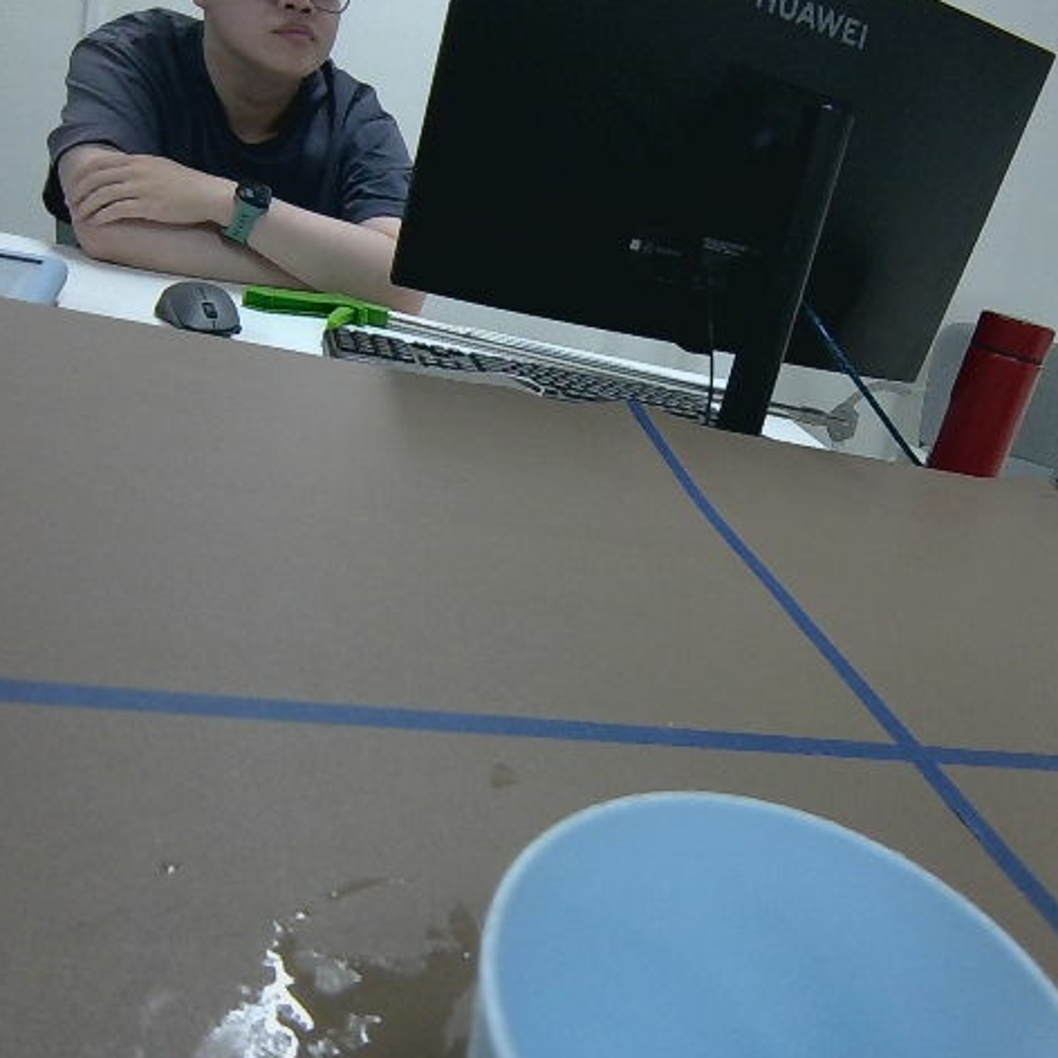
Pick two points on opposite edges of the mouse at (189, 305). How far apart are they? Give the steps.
Actual size ≈ 6.9 cm
Edges: (161, 300), (236, 313)
Apparent size = √((236 − 161)² + (313 − 300)²) = 76 px
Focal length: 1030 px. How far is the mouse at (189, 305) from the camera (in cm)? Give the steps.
Depth = focal length × actual size ÷ apparent size = 1030 × 6.9 ÷ 76 = 93.5 cm
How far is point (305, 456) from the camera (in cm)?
48.3
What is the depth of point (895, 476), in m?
0.745
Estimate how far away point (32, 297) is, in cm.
85.0
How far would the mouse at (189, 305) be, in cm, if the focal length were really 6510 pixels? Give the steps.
Depth = focal length × actual size ÷ apparent size = 6510 × 6.9 ÷ 76 = 591.0 cm
